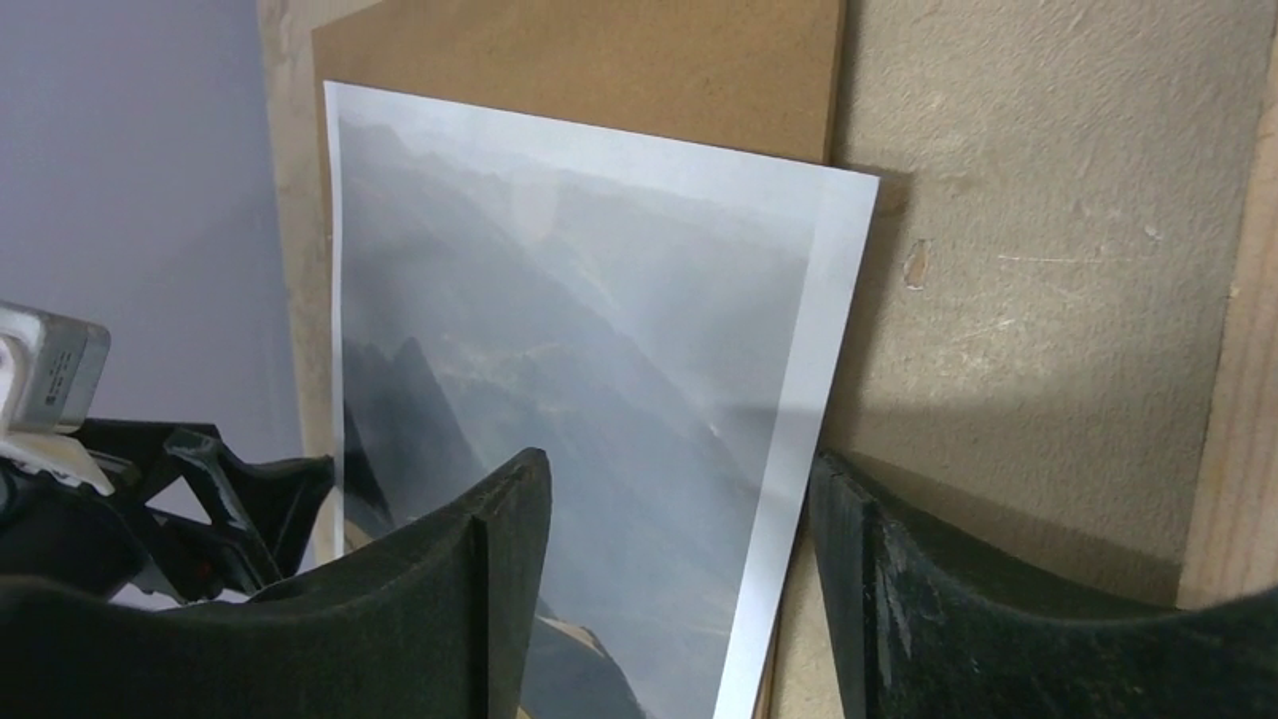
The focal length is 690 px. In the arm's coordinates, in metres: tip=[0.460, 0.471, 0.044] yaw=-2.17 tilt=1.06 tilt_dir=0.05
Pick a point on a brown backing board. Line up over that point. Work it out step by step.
Brown backing board: at (710, 72)
Going straight down, the gripper lands at: (749, 449)
Gap right in the image ≈ -0.009 m
Gap up in the image ≈ 0.087 m
Image right, in the arm's axes = (cos(yaw), sin(yaw)) = (cos(-2.17), sin(-2.17)) = (-0.564, -0.826)
Image up, in the arm's axes = (-sin(yaw), cos(yaw)) = (0.826, -0.564)
Move = gap right * image right + gap up * image up = -0.009 * (-0.564, -0.826) + 0.087 * (0.826, -0.564) = (0.077, -0.042) m
New position = tip + move = (0.460, 0.471) + (0.077, -0.042) = (0.537, 0.429) m
Length of the move = sqrt(0.077^2 + (-0.042)^2) = 0.088 m
Lined up to begin with (within 0.02 m)? 0.088 >= 0.02, so no
